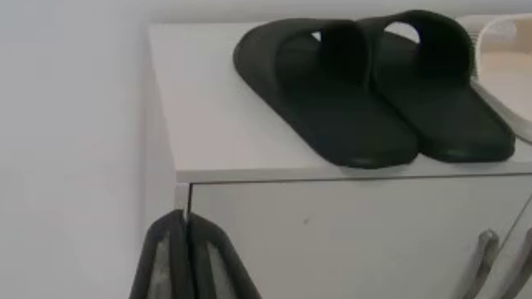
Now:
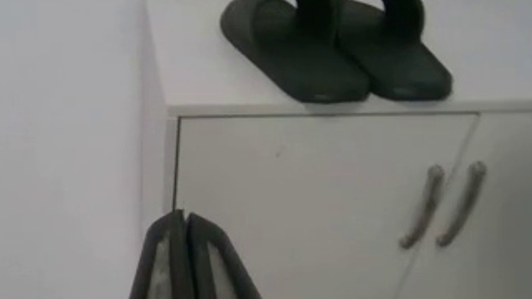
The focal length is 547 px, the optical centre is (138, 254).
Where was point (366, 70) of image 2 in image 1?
[411, 124]
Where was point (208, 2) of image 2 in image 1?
[220, 29]
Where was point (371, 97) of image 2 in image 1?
[419, 158]
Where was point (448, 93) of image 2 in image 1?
[510, 154]
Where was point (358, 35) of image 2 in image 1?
[390, 72]
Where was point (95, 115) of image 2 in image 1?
[92, 150]
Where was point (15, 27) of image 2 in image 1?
[2, 56]
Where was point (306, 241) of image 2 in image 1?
out of view
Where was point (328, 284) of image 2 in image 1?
out of view
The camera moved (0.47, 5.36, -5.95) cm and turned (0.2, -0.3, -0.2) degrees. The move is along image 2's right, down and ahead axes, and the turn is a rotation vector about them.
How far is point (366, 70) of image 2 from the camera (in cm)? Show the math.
In image 1: (411, 124)
Lens distortion: small
With the camera's turn undone = (411, 124) rotated by (-0.2, 0.3, 0.2) degrees = (415, 127)
Shift in y = 127 - 70 = 57 px
Pixels from centre = 127 - 254 = -127 px
Depth = (focal length * move down - pixels from centre * move ahead) / shift = (547 * 5.36 - (-127) * (-5.95)) / 57 = (2931.92 - 755.65) / 57 = 2176.27 / 57 = 38.2 cm
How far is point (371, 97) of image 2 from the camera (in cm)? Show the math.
In image 1: (419, 158)
Lens distortion: small
With the camera's turn undone = (419, 158) rotated by (-0.2, 0.3, 0.2) degrees = (423, 161)
Shift in y = 161 - 97 = 64 px
Pixels from centre = 161 - 254 = -93 px
Depth = (focal length * move down - pixels from centre * move ahead) / shift = (547 * 5.36 - (-93) * (-5.95)) / 64 = (2931.92 - 553.35) / 64 = 2378.57 / 64 = 37.2 cm
